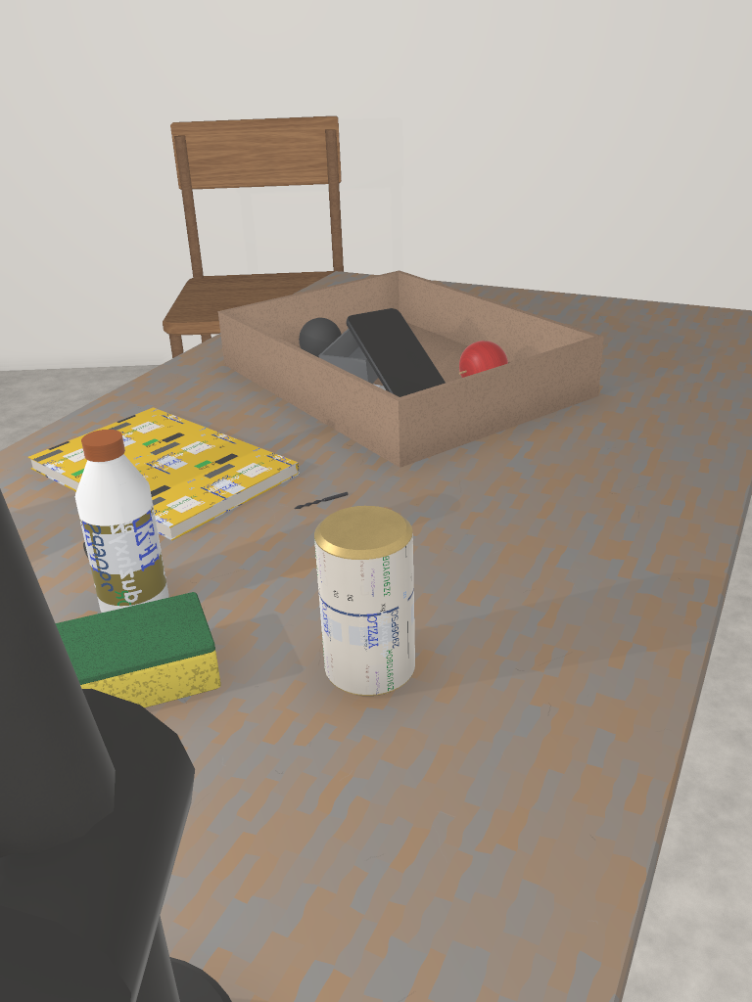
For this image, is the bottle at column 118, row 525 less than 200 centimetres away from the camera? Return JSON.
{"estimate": true}
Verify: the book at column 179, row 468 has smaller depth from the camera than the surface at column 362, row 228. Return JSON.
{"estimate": true}
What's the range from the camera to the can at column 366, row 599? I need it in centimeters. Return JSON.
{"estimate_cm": 59.5}
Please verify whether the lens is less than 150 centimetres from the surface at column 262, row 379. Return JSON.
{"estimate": true}
